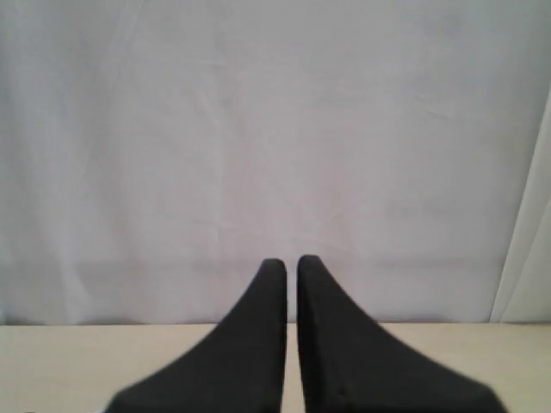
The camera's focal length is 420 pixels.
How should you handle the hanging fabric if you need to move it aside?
Pinch a loose fold gently and draw it slowly sideways so it doesn't tear or snag.
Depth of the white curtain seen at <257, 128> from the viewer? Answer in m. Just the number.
0.649
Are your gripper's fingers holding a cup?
No, they aren't.
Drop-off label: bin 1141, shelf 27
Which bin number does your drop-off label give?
Bin 1141
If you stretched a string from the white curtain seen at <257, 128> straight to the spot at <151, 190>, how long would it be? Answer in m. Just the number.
0.201
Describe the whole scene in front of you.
A pale, lightly creased sheet of fabric hangs across the background behind a light tan surface. The dark fingers of your gripper reach in from the bottom, close together near the middle. The surface looks mostly clear.
